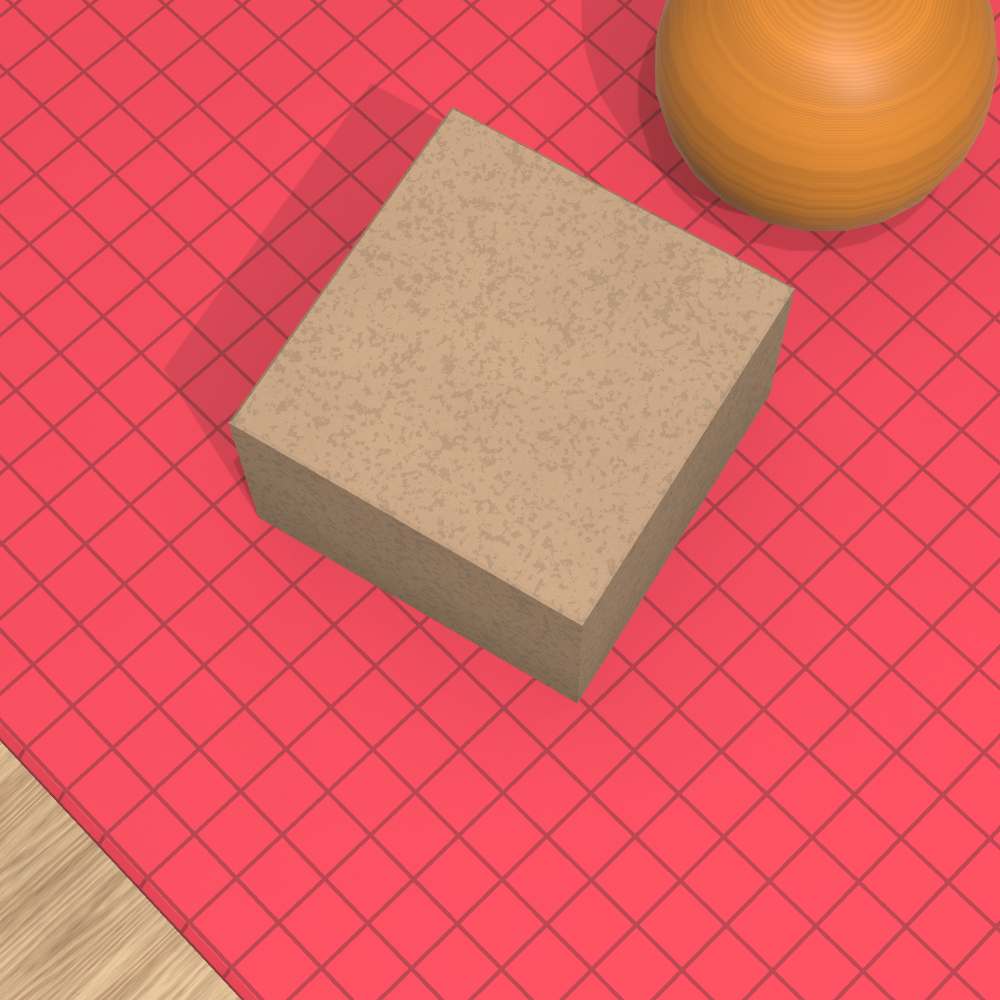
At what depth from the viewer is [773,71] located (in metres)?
0.522

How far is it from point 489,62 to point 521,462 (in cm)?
15.0

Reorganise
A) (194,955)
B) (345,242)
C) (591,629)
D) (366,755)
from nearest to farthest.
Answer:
(591,629) → (366,755) → (345,242) → (194,955)

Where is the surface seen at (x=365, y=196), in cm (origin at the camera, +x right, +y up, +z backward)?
(-3.4, 7.8, -58.9)

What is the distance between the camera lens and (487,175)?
0.522m

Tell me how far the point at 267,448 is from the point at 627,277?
0.088 meters

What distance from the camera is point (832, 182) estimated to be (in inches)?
20.99

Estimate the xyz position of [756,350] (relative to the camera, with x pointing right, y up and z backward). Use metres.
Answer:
(0.056, 0.033, -0.508)

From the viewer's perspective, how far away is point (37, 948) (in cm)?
145.7

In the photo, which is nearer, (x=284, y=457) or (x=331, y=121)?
(x=284, y=457)

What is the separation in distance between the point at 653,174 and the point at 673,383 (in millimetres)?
104

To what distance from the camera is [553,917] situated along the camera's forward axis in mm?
522

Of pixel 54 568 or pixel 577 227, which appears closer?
pixel 577 227

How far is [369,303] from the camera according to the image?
0.511 m

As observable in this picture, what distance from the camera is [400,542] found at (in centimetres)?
50.7

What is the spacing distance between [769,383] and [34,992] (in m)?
1.018

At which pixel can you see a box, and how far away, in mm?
(512, 400), 502 mm

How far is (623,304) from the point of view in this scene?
0.510 meters
